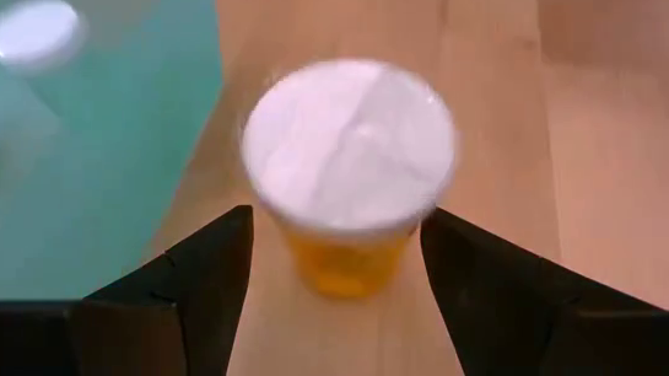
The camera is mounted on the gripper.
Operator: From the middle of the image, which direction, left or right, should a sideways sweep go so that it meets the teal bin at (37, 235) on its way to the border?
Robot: left
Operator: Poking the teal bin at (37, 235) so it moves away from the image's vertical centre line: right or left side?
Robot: right
